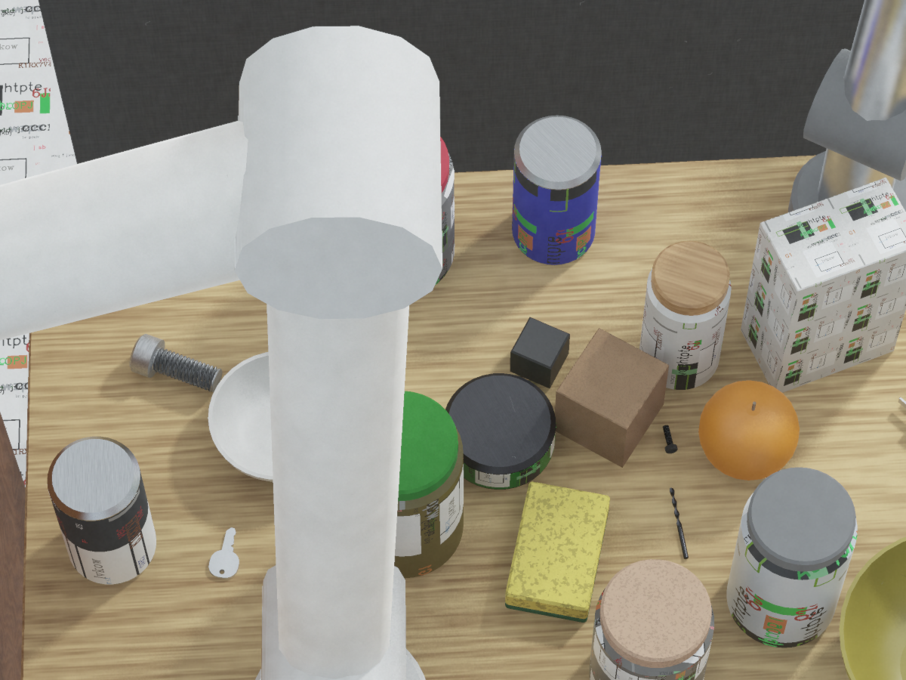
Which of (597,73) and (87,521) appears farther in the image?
(597,73)

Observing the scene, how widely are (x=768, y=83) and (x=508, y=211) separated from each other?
1.519 ft

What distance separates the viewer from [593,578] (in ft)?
6.56

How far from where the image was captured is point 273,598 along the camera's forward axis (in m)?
1.84

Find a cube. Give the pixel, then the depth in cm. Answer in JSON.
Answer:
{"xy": [539, 352], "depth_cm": 207.6}

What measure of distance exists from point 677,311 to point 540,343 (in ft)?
0.44

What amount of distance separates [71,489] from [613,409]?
40.2 centimetres

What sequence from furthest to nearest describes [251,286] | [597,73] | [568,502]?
[597,73] > [568,502] > [251,286]

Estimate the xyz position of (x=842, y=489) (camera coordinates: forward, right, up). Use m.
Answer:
(1.892, 0.270, -0.103)

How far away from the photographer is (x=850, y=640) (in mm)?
1960

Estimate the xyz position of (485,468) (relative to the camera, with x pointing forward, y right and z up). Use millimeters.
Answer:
(2031, 24, -95)

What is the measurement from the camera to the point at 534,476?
6.740 feet

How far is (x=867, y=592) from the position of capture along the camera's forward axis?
6.487ft

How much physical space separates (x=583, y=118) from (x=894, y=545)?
73.2 centimetres

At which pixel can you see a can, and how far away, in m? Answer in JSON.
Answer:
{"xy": [503, 430], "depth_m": 2.044}

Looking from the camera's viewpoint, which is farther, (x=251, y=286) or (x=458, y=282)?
(x=458, y=282)

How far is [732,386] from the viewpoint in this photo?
2033 millimetres

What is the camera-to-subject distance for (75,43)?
7.954 ft

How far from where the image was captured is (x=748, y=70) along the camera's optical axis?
2.52m
